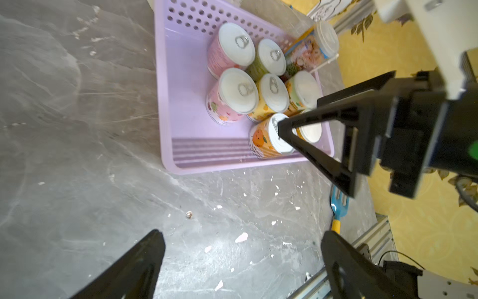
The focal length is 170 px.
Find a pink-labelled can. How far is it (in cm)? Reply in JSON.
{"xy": [231, 51], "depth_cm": 29.1}
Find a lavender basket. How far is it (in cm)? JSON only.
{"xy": [201, 146], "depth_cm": 28.8}
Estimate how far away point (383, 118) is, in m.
0.091
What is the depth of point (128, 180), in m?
0.223
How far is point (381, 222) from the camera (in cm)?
58.8
